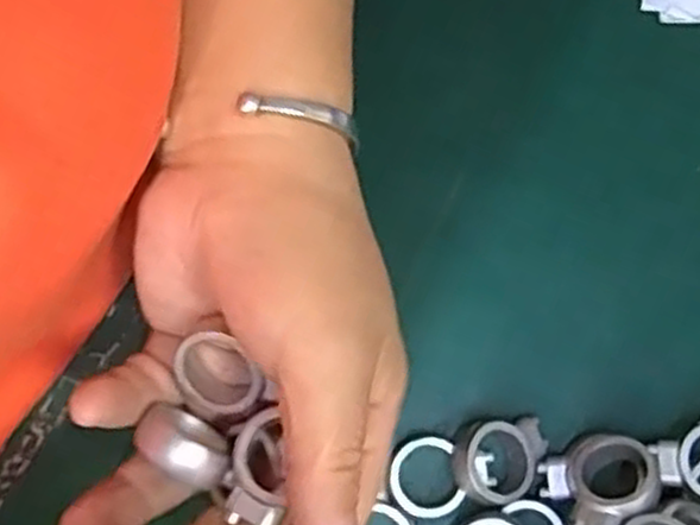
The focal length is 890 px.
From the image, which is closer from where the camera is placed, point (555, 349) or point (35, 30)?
point (35, 30)

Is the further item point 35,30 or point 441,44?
point 441,44

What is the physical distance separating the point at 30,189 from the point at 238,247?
0.05 m

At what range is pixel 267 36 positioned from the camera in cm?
23.5

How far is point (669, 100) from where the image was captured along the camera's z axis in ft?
1.04

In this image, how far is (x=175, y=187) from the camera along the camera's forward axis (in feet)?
0.78

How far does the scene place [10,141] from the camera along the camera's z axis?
185 millimetres

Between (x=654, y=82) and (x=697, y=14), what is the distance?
0.03m

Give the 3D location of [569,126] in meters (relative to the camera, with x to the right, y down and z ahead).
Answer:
(0.079, -0.049, 0.317)

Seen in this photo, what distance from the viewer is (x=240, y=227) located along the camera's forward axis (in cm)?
21.9

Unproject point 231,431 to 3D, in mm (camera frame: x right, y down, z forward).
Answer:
(-33, 47, 252)

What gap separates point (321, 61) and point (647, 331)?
14.8 cm

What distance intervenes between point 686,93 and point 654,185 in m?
0.04

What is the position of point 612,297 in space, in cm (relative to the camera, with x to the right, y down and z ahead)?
(9.1, 1.2, 30.6)

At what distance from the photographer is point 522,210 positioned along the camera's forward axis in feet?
1.02

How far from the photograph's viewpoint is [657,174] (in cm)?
31.3

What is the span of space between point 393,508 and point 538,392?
0.06 meters

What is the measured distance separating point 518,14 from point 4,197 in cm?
20.8

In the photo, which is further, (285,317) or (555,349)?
(555,349)

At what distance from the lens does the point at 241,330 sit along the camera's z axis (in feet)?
0.71

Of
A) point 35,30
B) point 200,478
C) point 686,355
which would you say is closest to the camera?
point 35,30

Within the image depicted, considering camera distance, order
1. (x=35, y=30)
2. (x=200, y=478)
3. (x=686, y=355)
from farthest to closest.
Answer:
(x=686, y=355) > (x=200, y=478) > (x=35, y=30)

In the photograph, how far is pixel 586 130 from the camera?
1.038 ft
